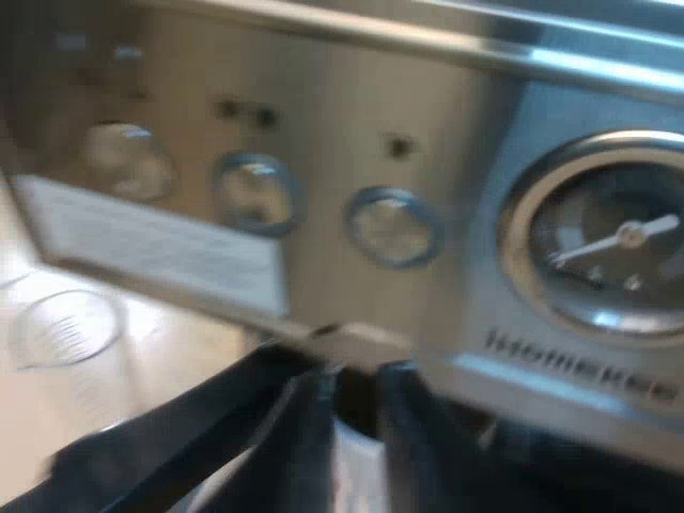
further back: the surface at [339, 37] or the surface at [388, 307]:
surface at [388, 307]
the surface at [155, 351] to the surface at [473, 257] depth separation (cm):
21.1
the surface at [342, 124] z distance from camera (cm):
11.9
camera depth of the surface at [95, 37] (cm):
12.7
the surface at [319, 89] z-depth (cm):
11.6
